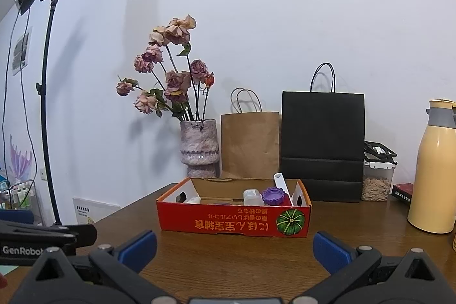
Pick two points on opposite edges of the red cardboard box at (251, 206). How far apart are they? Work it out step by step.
Physical size ≈ 32.4 cm
Edges: (156, 205), (310, 208)
Size in the image = sqrt((310 - 156)^2 + (208 - 205)^2) = 154 px
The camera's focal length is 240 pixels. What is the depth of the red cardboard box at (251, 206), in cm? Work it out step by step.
Distance from the camera = focal length * physical size / size in the image = 240 * 32.4 / 154 = 50.5 cm
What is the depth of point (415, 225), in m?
0.46
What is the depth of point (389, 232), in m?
0.46
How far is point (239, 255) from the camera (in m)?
0.42
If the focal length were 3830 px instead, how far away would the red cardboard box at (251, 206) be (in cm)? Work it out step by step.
Distance from the camera = focal length * physical size / size in the image = 3830 * 32.4 / 154 = 805.8 cm
